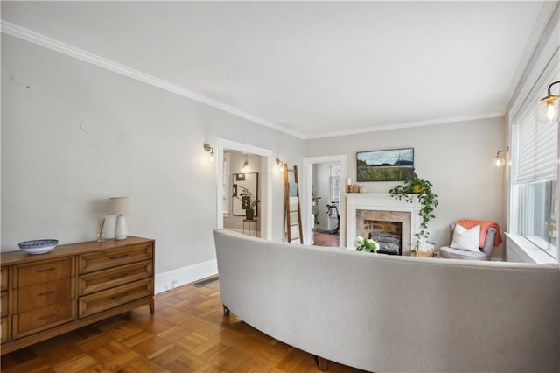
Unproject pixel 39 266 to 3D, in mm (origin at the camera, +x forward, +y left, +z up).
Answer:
(1996, 1761, -587)

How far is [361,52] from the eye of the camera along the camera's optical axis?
254 cm

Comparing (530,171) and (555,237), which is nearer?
(555,237)

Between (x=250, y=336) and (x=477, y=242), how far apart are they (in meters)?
3.56

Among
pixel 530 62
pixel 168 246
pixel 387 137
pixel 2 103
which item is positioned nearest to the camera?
pixel 2 103

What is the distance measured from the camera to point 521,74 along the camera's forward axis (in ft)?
9.68

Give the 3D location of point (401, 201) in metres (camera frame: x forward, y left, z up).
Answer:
(5.03, -2.24, -0.28)

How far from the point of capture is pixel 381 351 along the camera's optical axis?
160 cm

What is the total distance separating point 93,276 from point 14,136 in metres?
1.32

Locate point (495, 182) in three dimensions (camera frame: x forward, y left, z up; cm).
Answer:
(438, -347, 6)

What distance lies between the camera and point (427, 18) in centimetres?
204

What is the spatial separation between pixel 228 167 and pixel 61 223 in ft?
15.1

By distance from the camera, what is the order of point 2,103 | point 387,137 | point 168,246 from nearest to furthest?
point 2,103
point 168,246
point 387,137

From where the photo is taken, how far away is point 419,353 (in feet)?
4.99

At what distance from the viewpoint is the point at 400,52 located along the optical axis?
2541mm

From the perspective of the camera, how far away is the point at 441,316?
1465mm

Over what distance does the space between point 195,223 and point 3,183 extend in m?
1.99

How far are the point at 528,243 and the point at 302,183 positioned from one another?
4.02 m

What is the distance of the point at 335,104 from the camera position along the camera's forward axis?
409cm

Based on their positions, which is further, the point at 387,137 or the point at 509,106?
the point at 387,137

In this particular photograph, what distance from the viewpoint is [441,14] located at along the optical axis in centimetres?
199

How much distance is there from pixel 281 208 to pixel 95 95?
3.71 m

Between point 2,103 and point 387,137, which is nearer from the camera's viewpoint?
point 2,103
